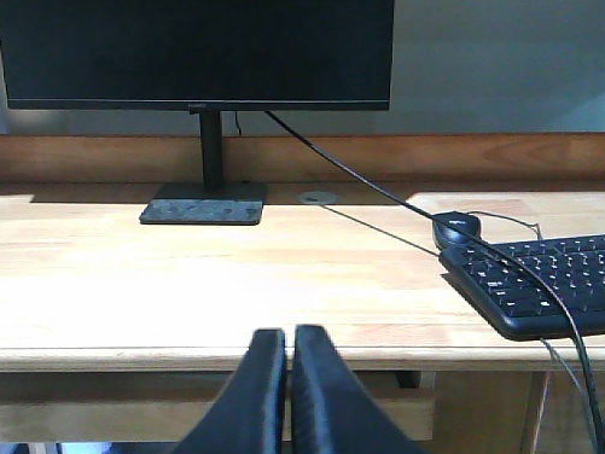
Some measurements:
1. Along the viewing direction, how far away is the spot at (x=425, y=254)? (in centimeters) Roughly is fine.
~77 cm
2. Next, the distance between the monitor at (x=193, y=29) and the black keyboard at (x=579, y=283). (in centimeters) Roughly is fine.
~57 cm
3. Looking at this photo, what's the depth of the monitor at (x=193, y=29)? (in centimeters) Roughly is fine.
~81 cm
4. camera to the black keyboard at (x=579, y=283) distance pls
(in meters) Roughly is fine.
~0.63 m
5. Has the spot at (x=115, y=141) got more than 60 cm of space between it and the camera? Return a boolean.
True
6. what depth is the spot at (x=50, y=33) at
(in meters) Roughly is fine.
~0.81 m
